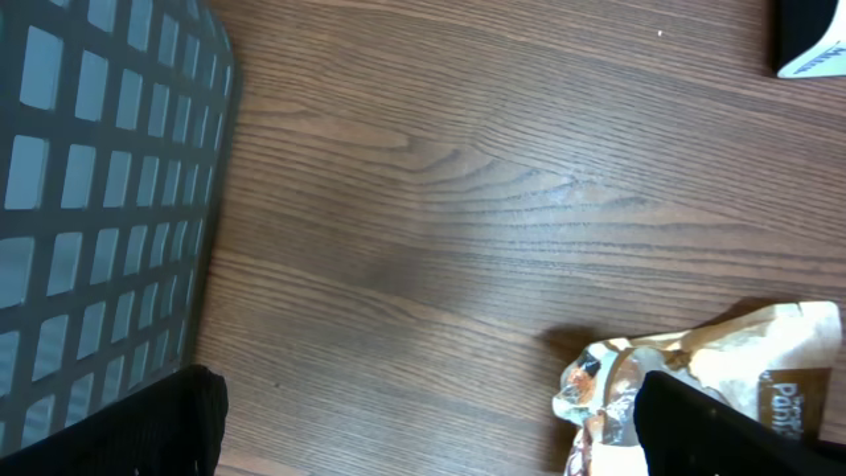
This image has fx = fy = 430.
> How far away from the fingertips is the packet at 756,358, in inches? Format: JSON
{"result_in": 14}
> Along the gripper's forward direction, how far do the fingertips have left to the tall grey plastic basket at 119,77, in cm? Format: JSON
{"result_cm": 13}
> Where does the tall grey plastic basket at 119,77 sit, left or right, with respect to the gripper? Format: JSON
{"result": "left"}
